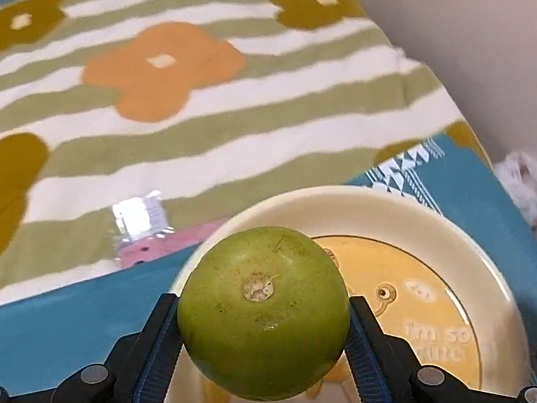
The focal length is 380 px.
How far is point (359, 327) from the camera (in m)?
0.100
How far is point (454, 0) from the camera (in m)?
0.691
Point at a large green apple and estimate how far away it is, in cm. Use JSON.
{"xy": [264, 317], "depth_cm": 9.6}
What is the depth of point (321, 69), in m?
0.633
